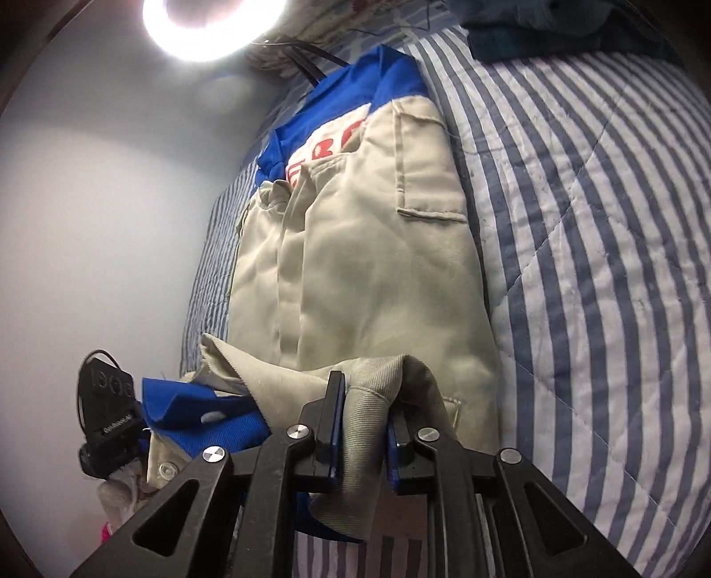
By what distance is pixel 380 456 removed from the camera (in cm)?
8.0

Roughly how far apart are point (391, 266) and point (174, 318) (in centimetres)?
61.6

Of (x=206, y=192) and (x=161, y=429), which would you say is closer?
(x=161, y=429)

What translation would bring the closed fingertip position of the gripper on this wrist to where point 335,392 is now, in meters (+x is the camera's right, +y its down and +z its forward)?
(-0.008, -0.007, -0.035)

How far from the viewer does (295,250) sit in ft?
0.777

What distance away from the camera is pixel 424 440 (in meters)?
0.070

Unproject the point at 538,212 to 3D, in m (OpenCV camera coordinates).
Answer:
(0.104, -0.055, 0.123)

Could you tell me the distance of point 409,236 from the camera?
0.157 metres

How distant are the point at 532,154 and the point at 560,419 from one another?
0.516 feet

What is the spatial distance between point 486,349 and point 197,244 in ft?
2.366

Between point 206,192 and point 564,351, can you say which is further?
point 206,192

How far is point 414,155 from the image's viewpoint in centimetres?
17.2

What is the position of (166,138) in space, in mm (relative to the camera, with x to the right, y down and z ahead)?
(-543, -491, 534)

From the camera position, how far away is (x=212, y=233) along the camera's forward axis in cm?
56.0

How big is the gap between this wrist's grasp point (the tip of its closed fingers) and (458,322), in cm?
5.9

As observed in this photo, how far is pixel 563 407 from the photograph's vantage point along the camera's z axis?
9.6 cm

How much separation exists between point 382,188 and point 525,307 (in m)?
0.121

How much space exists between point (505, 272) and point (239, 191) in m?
0.537

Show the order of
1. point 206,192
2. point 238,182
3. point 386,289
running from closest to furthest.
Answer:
point 386,289
point 238,182
point 206,192

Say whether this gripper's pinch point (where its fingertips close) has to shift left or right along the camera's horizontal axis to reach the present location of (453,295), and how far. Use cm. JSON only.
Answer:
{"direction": "right", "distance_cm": 5.0}

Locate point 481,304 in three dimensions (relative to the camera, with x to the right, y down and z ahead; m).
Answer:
(0.066, -0.002, 0.133)

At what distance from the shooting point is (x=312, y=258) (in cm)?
19.5

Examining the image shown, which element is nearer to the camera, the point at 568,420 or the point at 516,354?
the point at 568,420

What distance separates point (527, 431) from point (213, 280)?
0.489 meters

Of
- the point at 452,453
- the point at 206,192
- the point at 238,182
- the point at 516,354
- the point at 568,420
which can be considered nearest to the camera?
the point at 452,453

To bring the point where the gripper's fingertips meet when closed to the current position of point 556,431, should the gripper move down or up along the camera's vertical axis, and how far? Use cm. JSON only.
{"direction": "down", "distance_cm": 2.2}

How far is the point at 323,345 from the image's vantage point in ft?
0.582
